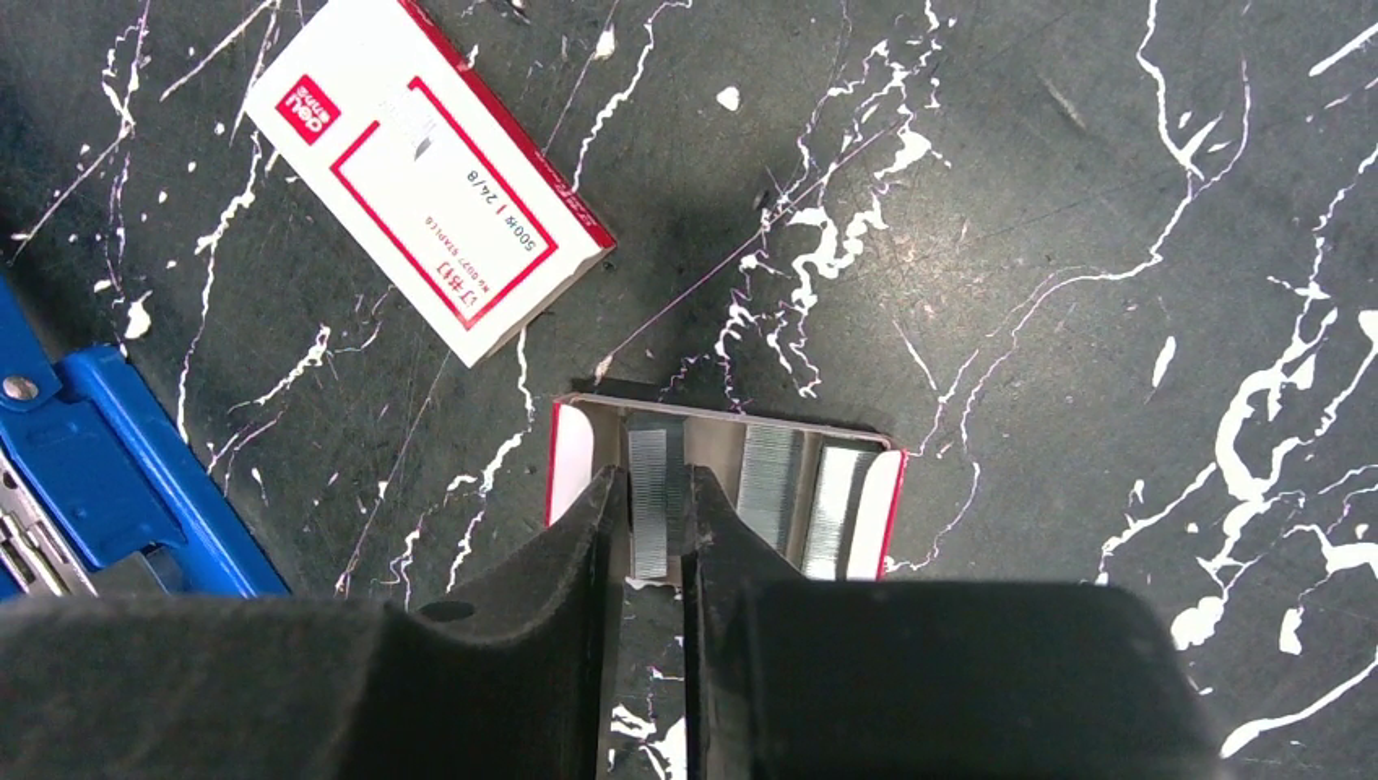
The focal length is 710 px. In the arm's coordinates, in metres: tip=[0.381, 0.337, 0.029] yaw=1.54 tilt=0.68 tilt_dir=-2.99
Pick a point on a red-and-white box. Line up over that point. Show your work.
Red-and-white box: at (385, 122)
Where the gripper would land: (656, 475)
Gap right in the image ~ -0.051 m
Gap up in the image ~ 0.072 m
Image right, in the arm's axes = (cos(yaw), sin(yaw)) = (cos(1.54), sin(1.54)) = (0.031, 1.000)
Image up, in the arm's axes = (-sin(yaw), cos(yaw)) = (-1.000, 0.031)
Move = gap right * image right + gap up * image up = -0.051 * (0.031, 1.000) + 0.072 * (-1.000, 0.031) = (-0.074, -0.049) m
Goal = tip + move = (0.381, 0.337) + (-0.074, -0.049) = (0.307, 0.288) m
Distance to move = sqrt((-0.074)**2 + (-0.049)**2) = 0.089 m
Lined up already (within 0.02 m)? 0.089 >= 0.02, so no
